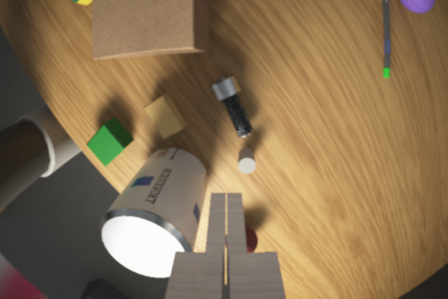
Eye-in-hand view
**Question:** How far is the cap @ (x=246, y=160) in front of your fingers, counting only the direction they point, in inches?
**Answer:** Along where the gripper points, the separation between its tips and the cap @ (x=246, y=160) is 3.2in.

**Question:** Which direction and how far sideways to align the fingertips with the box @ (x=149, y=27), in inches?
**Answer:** Centering the tool tip on the box @ (x=149, y=27) calls for a sideways translation of 1.8in to the left.

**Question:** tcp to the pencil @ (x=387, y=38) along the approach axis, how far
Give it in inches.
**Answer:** The approach depth from the fingertips to the pencil @ (x=387, y=38) is about 3.8in.

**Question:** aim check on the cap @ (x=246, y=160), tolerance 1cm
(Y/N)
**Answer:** N

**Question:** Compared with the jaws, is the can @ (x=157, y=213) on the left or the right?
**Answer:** In this image, the can @ (x=157, y=213) sits on the gripper's left.

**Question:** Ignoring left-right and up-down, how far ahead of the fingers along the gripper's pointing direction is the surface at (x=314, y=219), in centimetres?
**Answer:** The approach depth from the fingertips to the surface at (x=314, y=219) is about 9.8cm.

